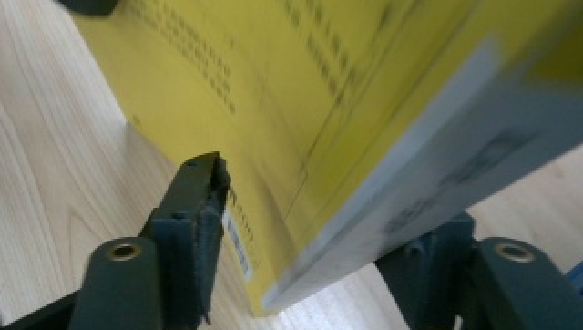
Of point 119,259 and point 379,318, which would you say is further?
point 379,318

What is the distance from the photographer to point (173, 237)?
7.0cm

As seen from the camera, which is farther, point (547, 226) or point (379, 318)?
point (547, 226)

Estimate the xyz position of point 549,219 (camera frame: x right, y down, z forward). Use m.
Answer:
(0.162, 0.035, 0.263)

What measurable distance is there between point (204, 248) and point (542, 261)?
0.061m

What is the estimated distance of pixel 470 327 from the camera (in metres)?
0.076

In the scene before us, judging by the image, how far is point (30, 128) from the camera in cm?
23.3

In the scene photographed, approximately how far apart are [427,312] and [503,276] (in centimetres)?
2.2

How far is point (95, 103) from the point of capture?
0.248 m

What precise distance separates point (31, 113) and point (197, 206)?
0.731 feet

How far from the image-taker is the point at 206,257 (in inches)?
3.11

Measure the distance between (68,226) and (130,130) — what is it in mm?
69

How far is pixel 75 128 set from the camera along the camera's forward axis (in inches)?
9.37

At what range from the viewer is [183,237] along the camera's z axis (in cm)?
7.0

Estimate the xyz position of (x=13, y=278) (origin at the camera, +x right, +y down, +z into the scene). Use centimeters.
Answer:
(-14.6, 6.0, 19.6)

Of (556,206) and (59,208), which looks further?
(556,206)

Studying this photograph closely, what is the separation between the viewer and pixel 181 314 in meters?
0.073
